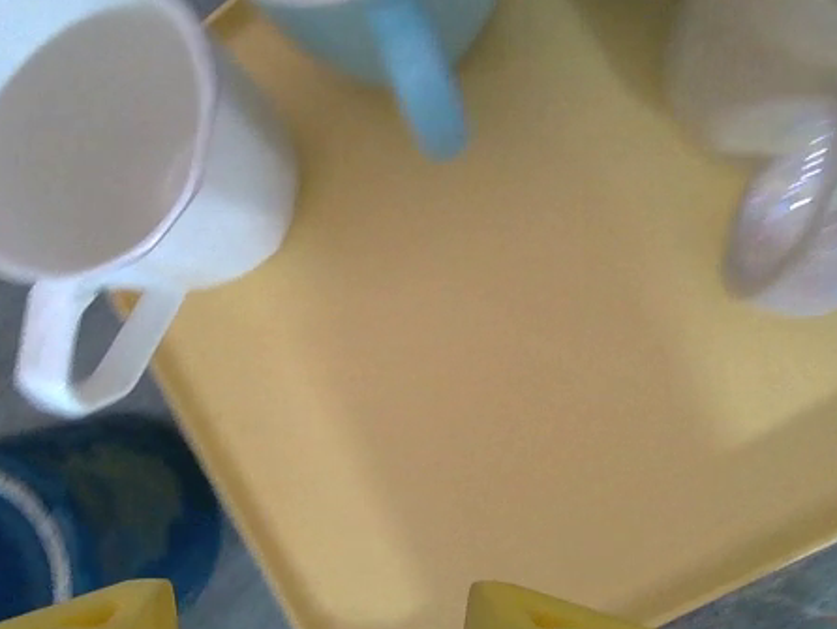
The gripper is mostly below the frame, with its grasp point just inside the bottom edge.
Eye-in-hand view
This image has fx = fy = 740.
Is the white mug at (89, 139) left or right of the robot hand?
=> Left
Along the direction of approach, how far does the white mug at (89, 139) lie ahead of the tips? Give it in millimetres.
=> 176 millimetres
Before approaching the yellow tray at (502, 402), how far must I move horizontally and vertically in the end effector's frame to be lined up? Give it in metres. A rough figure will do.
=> 0.06 metres right, 0.06 metres down
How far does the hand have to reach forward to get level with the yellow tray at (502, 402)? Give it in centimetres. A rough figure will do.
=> 16 centimetres
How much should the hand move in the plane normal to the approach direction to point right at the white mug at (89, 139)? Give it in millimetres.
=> 77 millimetres left, 26 millimetres up
